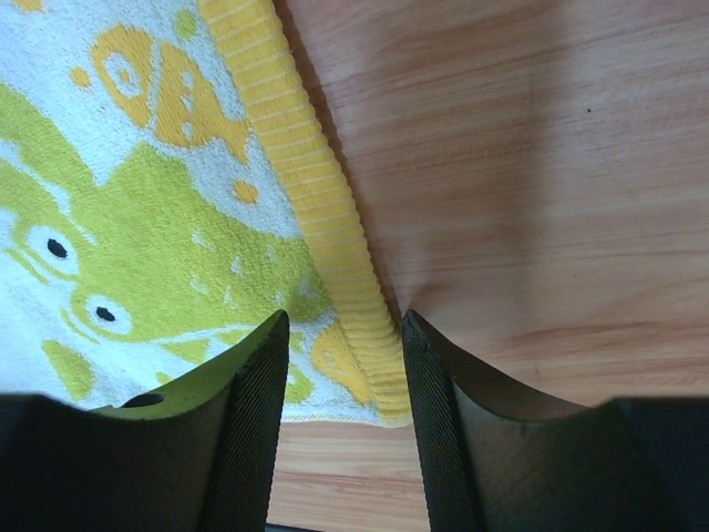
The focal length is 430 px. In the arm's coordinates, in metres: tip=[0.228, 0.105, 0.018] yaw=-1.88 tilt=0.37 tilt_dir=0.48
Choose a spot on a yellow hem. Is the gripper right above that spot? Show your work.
Yellow hem: at (245, 27)
Going straight down, the gripper lands at: (347, 319)
Error right in the picture ~ -0.025 m
Error up in the picture ~ 0.090 m
Picture right, in the arm's axes = (cos(yaw), sin(yaw)) = (cos(-1.88), sin(-1.88)) = (-0.304, -0.953)
Picture up, in the arm's axes = (-sin(yaw), cos(yaw)) = (0.953, -0.304)
Move = error right * picture right + error up * picture up = -0.025 * (-0.304, -0.953) + 0.090 * (0.953, -0.304) = (0.093, -0.004) m
Goal = tip + move = (0.228, 0.105) + (0.093, -0.004) = (0.321, 0.101) m
Distance to move = sqrt(0.093**2 + (-0.004)**2) = 0.093 m
Lined up (within 0.02 m)? 0.093 >= 0.02, so no
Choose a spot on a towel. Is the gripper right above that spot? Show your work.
Towel: at (178, 205)
Going straight down, the gripper lands at: (347, 319)
Error right in the picture ~ -0.058 m
Error up in the picture ~ 0.037 m
Picture right, in the arm's axes = (cos(yaw), sin(yaw)) = (cos(-1.88), sin(-1.88)) = (-0.304, -0.953)
Picture up, in the arm's axes = (-sin(yaw), cos(yaw)) = (0.953, -0.304)
Move = error right * picture right + error up * picture up = -0.058 * (-0.304, -0.953) + 0.037 * (0.953, -0.304) = (0.053, 0.044) m
Goal = tip + move = (0.228, 0.105) + (0.053, 0.044) = (0.281, 0.149) m
Distance to move = sqrt(0.053**2 + 0.044**2) = 0.069 m
Lined up (within 0.02 m)? 0.069 >= 0.02, so no
